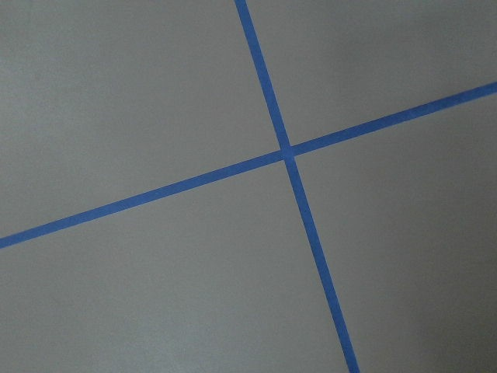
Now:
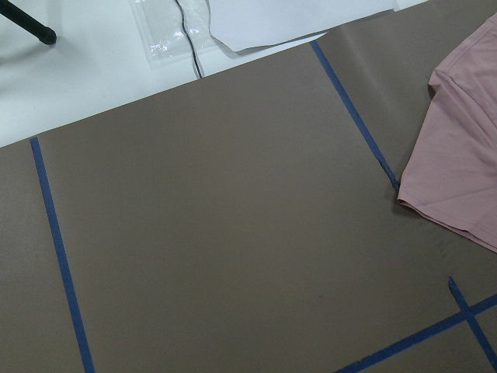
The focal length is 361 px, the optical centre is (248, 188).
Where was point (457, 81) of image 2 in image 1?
out of view
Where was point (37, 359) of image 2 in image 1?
[192, 32]
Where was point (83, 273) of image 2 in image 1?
out of view
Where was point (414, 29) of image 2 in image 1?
out of view
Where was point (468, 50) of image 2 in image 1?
out of view
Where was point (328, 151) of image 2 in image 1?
out of view
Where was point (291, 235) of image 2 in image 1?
out of view
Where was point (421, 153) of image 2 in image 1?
out of view
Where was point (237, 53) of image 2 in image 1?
out of view
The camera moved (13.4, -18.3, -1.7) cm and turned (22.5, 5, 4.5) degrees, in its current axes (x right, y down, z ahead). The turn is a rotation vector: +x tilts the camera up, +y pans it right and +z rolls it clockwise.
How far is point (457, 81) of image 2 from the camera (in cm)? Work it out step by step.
Same point in image 1: out of view, so can't triangulate
Depth by eye ≈ 50.0 cm
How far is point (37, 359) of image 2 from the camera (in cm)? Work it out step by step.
Same point in image 1: (192, 32)
Lens distortion: small
Without the rotation = (192, 32) rotated by (-22.5, -5, -4.5) degrees = (159, 187)
Shift in y = 187 - 359 = -172 px
Pixels from centre = 187 - 188 = -1 px
Depth = (focal length × move down - pixels from centre × move ahead) / shift = (361 × (-18.3) - (-1) × (-1.7)) / (-172) = (-6606.3 - 1.7) / (-172) = -6608 / (-172) = 38.4 cm
